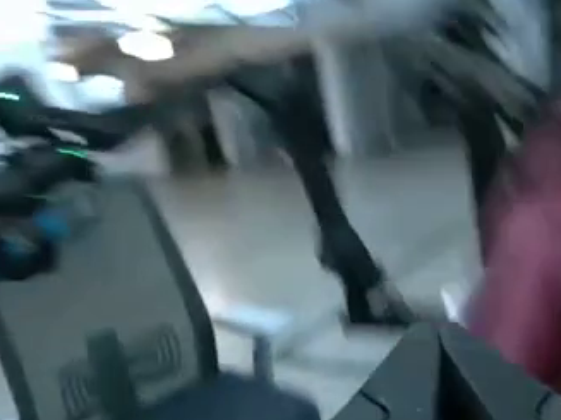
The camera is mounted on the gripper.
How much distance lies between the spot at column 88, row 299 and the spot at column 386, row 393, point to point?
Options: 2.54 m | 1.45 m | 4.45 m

1.45 m

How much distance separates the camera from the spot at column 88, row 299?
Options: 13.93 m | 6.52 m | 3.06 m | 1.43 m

1.43 m

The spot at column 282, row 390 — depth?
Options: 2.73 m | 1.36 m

1.36 m

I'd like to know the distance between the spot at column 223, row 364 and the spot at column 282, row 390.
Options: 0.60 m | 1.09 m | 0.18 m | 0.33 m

0.33 m

